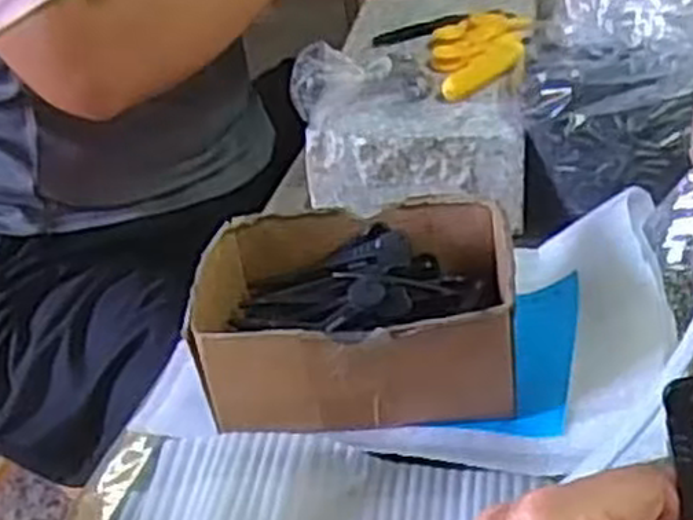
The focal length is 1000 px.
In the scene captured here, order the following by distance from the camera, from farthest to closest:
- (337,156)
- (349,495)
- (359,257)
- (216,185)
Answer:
1. (216,185)
2. (337,156)
3. (359,257)
4. (349,495)

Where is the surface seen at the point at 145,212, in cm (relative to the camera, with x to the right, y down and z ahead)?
(-17.0, -3.9, 84.4)

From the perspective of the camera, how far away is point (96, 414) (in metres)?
0.724

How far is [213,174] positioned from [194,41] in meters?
0.210

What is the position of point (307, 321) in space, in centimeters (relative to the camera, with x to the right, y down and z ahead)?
(-2.0, 3.2, 51.5)

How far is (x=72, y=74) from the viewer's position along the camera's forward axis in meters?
0.641

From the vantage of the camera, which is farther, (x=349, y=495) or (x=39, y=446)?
(x=39, y=446)

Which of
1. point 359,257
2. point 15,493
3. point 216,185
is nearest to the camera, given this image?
point 359,257

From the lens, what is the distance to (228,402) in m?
0.499

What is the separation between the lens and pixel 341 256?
56.7cm

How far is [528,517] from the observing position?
28.4cm

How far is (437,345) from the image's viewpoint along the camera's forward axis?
0.472 metres

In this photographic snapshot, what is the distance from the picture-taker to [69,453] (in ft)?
2.396

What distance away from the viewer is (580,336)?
1.770 ft

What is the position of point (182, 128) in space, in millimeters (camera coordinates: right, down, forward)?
(-133, -106, 813)

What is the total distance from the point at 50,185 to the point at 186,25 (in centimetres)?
21.5

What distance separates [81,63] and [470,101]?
249 mm

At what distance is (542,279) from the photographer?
59.2 centimetres

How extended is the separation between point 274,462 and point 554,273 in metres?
0.211

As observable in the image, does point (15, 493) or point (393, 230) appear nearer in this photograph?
point (393, 230)

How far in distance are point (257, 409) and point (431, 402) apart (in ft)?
0.286

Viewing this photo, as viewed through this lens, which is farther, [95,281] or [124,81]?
[95,281]

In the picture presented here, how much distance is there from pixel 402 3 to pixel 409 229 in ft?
0.929
